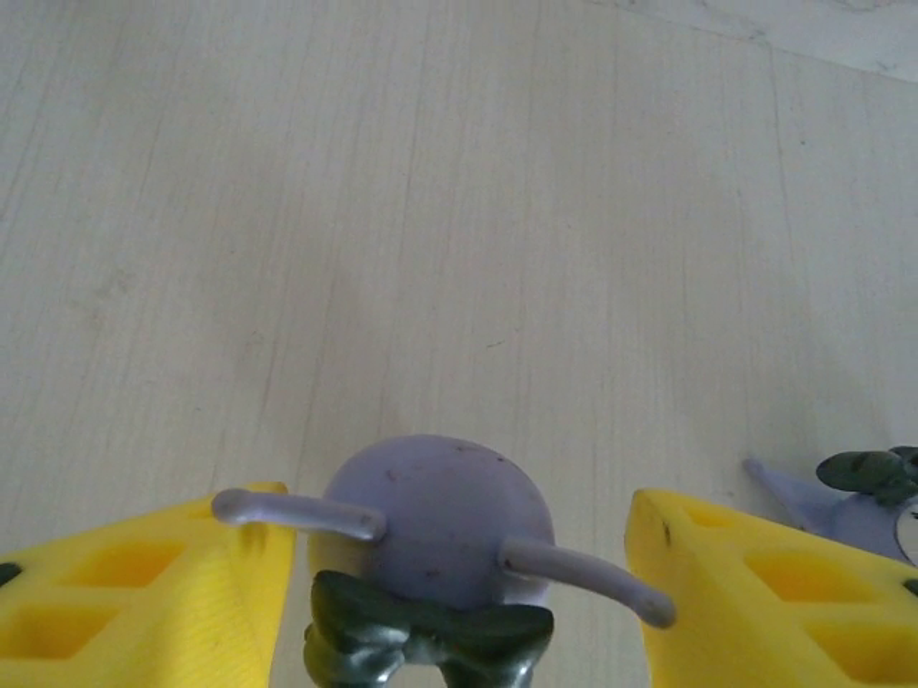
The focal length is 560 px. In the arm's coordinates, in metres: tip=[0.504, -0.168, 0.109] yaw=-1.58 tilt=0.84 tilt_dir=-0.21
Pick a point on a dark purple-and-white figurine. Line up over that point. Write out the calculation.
Dark purple-and-white figurine: pixel (438, 523)
Spot straight below the gripper: (462, 516)
Gap right in the picture ≈ -0.007 m
Gap up in the picture ≈ -0.001 m
Picture right, in the arm's axes = (cos(yaw), sin(yaw)) = (cos(-1.58), sin(-1.58)) = (-0.009, -1.000)
Picture up, in the arm's axes = (-sin(yaw), cos(yaw)) = (1.000, -0.009)
Move = gap right * picture right + gap up * picture up = -0.007 * (-0.009, -1.000) + (-0.001) * (1.000, -0.009) = (-0.001, 0.007) m
Goal = tip + move = (0.504, -0.168) + (-0.001, 0.007) = (0.503, -0.161) m
Length of the move = sqrt((-0.001)^2 + 0.007^2) = 0.007 m
Already lined up (within 0.02 m)? 0.007 < 0.02, so yes
